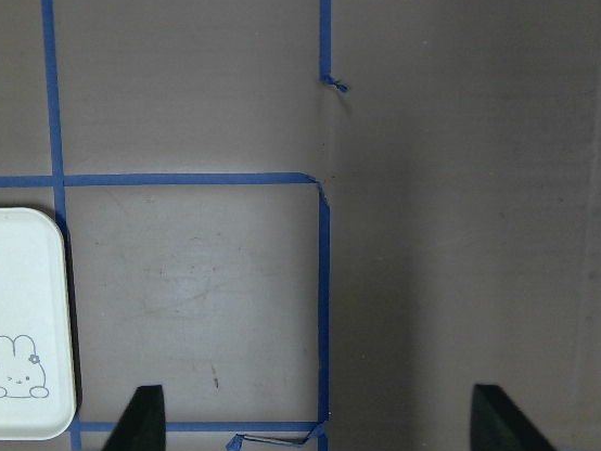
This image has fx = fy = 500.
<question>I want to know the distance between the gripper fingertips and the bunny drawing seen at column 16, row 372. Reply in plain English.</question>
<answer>Straight-line range from the fingertips to the bunny drawing seen at column 16, row 372: 426 mm.</answer>
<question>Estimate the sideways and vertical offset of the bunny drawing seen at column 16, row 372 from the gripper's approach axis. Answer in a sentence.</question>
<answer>The in-plane displacement from the gripper axis to the bunny drawing seen at column 16, row 372 amounts to 269 mm to the left and 128 mm down.</answer>
